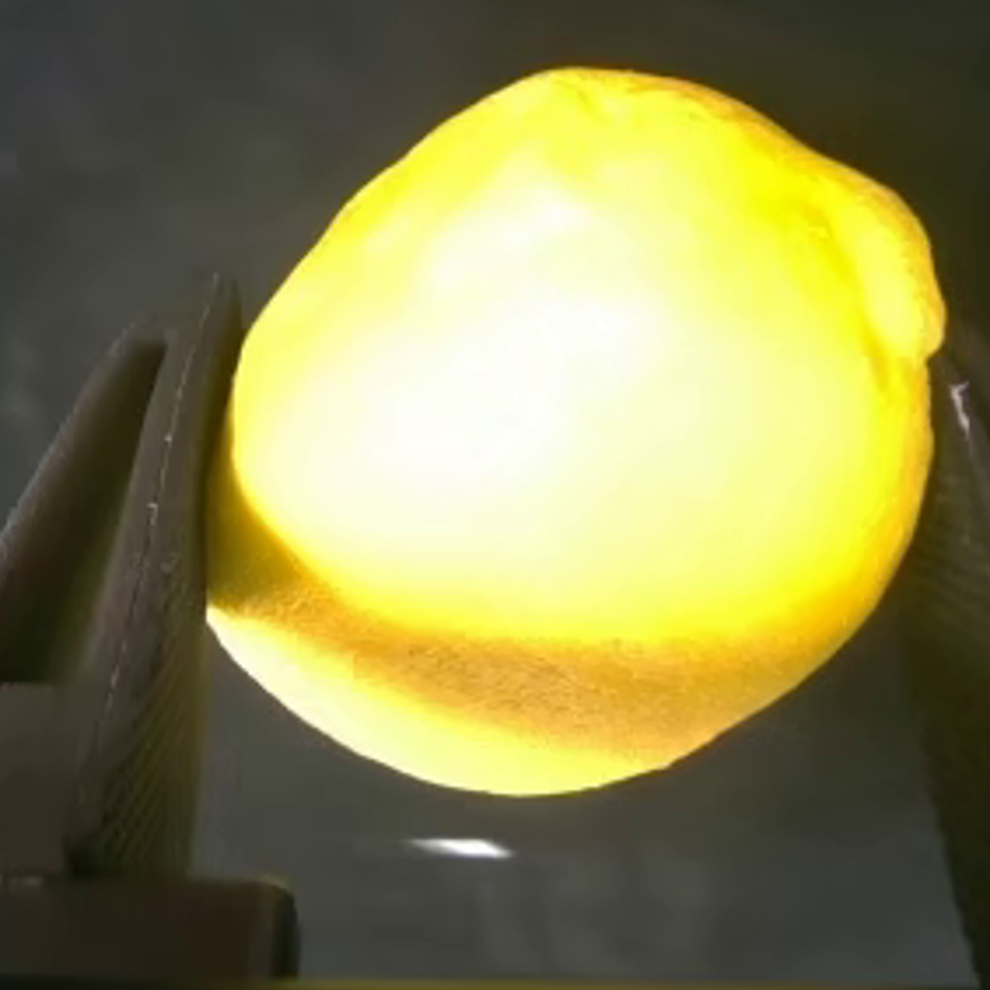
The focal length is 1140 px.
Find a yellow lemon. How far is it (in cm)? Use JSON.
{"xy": [578, 453], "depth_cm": 9.6}
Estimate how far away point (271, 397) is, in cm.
10.9
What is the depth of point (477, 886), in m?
0.26
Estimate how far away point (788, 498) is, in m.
0.10
